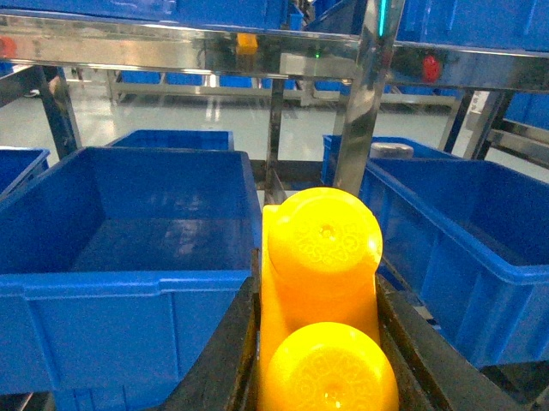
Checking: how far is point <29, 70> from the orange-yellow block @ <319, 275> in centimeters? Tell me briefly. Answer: Approximately 114.3cm.
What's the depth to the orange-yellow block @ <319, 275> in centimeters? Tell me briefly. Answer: I'd say 7.6cm.
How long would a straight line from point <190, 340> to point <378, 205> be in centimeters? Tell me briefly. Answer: The distance is about 52.4cm.
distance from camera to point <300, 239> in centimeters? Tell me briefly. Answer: It's roughly 7.5cm from the lens.
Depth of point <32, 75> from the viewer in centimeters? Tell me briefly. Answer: Close to 94.1cm.
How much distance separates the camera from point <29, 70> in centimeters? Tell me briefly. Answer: It's 91.2cm away.
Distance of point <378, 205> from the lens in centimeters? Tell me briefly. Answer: The depth is 77.7cm.
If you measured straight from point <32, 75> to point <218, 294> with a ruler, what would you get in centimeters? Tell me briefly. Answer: About 95.8cm, straight-line.
